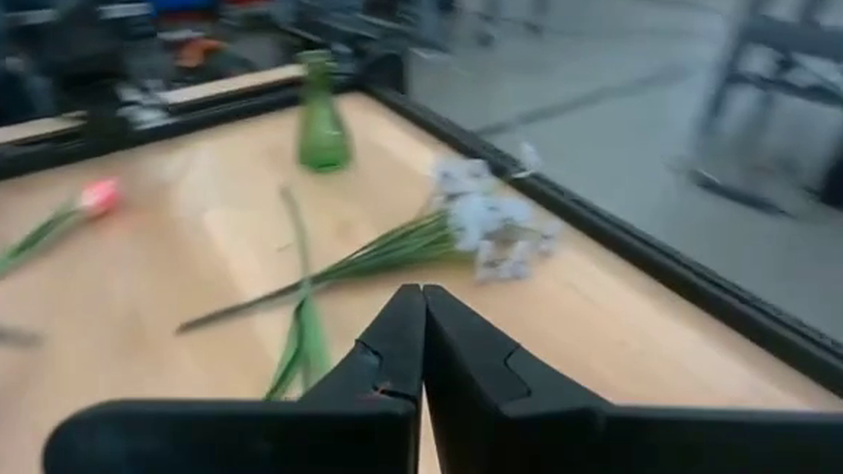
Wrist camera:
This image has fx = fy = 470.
**I need the width of the pink tulip at column 98, row 201. Measure in m.**
0.040 meters

